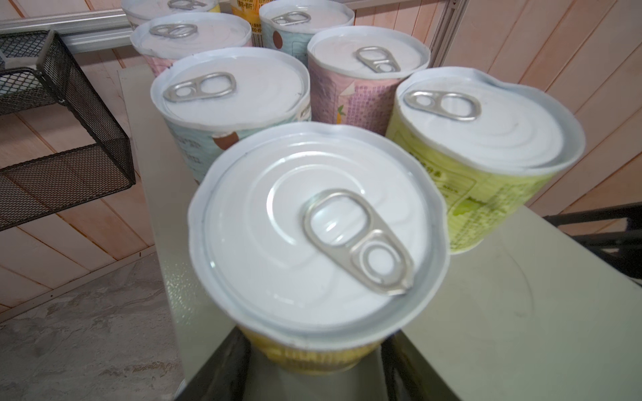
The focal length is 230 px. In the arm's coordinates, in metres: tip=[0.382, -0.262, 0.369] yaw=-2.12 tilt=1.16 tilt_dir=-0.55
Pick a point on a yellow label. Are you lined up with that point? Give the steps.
Yellow label: at (485, 196)
Where the gripper would land if lowered straight down: (312, 337)
Offset right in the image ≈ 0.072 m
Offset up in the image ≈ 0.040 m
Image right, in the arm's axes = (cos(yaw), sin(yaw)) = (cos(-2.12), sin(-2.12)) = (-0.522, -0.853)
Image up, in the arm's axes = (-sin(yaw), cos(yaw)) = (0.853, -0.522)
Move = offset right × image right + offset up × image up = 0.072 × (-0.522, -0.853) + 0.040 × (0.853, -0.522) = (-0.003, -0.082) m
New position = tip + move = (0.382, -0.262) + (-0.003, -0.082) = (0.379, -0.344) m
Distance to move = √((-0.003)² + (-0.082)²) = 0.082 m
Lined up (within 0.02 m)? 0.082 ≥ 0.02, so no
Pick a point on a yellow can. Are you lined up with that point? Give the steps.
Yellow can: at (491, 135)
Where the gripper would land if lowered straight down: (312, 337)
Offset right in the image ≈ 0.075 m
Offset up in the image ≈ 0.059 m
Image right, in the arm's axes = (cos(yaw), sin(yaw)) = (cos(-2.12), sin(-2.12)) = (-0.522, -0.853)
Image up, in the arm's axes = (-sin(yaw), cos(yaw)) = (0.853, -0.522)
Move = offset right × image right + offset up × image up = 0.075 × (-0.522, -0.853) + 0.059 × (0.853, -0.522) = (0.011, -0.095) m
New position = tip + move = (0.382, -0.262) + (0.011, -0.095) = (0.393, -0.357) m
Distance to move = √(0.011² + (-0.095)²) = 0.096 m
Lined up (within 0.02 m)? 0.096 ≥ 0.02, so no
